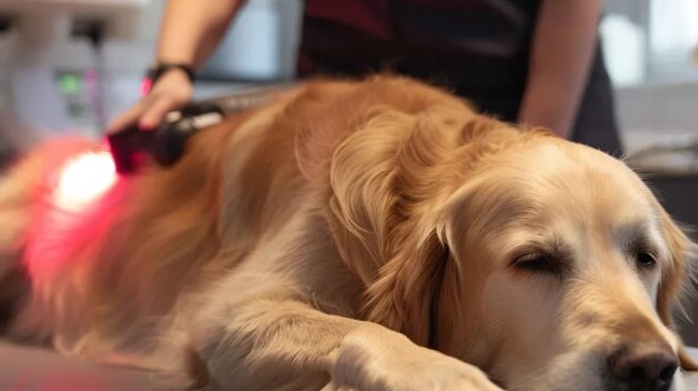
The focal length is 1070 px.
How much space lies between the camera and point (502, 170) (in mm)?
1045

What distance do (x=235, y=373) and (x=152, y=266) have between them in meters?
0.39

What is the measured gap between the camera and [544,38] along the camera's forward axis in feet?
5.47

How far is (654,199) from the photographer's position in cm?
109

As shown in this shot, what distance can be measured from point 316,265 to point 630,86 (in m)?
2.47

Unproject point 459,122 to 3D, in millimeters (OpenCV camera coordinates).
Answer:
(126, -83, 1213)

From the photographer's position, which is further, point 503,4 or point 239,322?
point 503,4

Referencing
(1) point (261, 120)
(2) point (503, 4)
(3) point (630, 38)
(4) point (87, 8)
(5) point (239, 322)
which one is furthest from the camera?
(3) point (630, 38)

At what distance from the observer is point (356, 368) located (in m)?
0.91

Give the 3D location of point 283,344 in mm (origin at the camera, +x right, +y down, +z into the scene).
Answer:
(-61, 140, 1019)

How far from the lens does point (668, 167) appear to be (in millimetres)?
2419

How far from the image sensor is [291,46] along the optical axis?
4.88 metres

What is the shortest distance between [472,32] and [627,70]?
1896 mm

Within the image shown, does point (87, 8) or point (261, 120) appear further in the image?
point (87, 8)

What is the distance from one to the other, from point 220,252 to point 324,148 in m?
0.20

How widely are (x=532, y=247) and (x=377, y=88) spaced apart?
405 millimetres

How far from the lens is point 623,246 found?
1.02m

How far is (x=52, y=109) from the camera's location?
3.09 m

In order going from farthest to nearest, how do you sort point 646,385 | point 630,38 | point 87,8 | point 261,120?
point 630,38
point 87,8
point 261,120
point 646,385

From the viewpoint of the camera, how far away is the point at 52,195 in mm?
1714

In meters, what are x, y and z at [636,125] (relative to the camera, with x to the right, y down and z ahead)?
(0.92, -0.22, 3.39)

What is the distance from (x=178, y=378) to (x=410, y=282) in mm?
285

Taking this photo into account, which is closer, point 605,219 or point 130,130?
point 605,219
